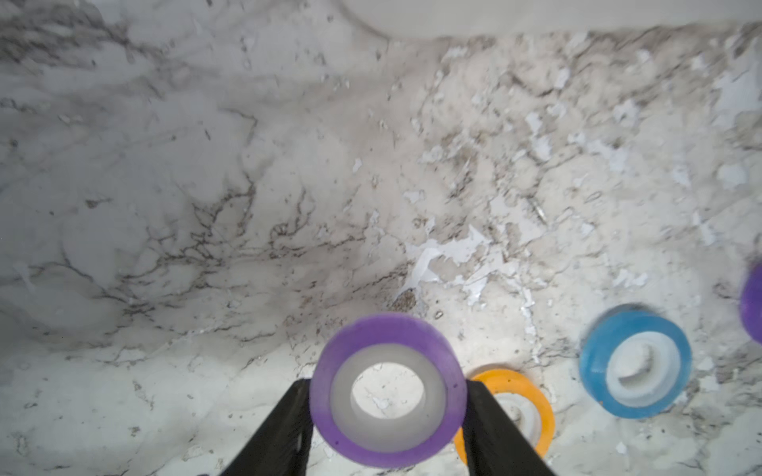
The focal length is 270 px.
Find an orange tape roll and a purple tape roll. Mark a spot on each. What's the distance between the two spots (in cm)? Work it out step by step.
Orange tape roll: at (512, 389), depth: about 13.8 cm
Purple tape roll: at (379, 333), depth: about 7.7 cm
Offset across the image: about 8.1 cm
Depth offset = 13.8 - 7.7 = 6.1 cm
Total distance = sqrt(offset across the image^2 + depth offset^2) = sqrt(8.1^2 + 6.1^2) = 10.1 cm
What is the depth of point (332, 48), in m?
0.119
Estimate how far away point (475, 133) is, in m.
0.127
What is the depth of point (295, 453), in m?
0.078
